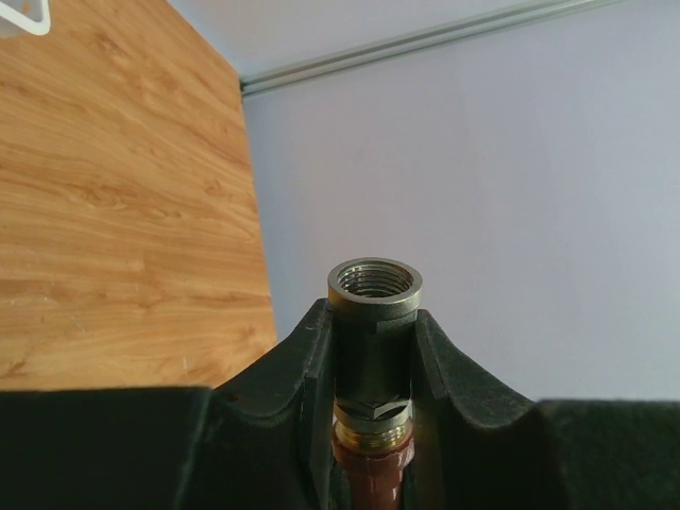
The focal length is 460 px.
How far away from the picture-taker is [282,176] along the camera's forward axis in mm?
957

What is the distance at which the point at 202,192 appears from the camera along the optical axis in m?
0.69

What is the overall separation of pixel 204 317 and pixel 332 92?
55.1 cm

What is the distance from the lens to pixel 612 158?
0.79 m

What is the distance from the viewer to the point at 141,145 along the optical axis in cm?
57.3

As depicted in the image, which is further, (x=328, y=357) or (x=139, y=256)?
(x=139, y=256)

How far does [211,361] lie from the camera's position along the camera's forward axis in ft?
2.05

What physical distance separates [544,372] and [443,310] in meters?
0.21

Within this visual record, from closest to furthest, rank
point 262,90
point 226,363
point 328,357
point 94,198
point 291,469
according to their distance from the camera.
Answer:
point 291,469
point 328,357
point 94,198
point 226,363
point 262,90

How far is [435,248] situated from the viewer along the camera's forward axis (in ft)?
2.85

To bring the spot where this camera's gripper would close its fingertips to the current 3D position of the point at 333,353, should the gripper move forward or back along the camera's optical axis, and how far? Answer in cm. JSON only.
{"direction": "back", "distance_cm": 3.3}

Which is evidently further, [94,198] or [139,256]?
[139,256]

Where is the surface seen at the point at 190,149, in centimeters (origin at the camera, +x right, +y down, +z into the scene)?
(-21.4, -15.3, 68.4)

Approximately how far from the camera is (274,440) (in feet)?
0.18

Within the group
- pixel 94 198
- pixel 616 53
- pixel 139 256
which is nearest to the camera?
pixel 94 198

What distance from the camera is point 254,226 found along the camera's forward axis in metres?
0.85

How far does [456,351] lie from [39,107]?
1.553 ft

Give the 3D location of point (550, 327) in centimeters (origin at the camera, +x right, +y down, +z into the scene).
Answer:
(38.1, 13.1, 79.5)

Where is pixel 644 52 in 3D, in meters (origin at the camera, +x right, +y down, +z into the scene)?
(0.554, -0.369, 0.787)

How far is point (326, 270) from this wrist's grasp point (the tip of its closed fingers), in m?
0.77

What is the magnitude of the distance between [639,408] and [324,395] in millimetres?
74

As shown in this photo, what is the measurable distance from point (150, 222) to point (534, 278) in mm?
637

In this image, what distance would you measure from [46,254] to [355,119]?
0.65m

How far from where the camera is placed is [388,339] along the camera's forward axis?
123 mm

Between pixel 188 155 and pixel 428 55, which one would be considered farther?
pixel 428 55

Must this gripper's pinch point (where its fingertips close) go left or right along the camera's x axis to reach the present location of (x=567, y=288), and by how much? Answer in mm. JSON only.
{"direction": "right", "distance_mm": 399}

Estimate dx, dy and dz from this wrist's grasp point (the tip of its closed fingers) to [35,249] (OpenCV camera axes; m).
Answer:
(-0.264, -0.025, 0.252)
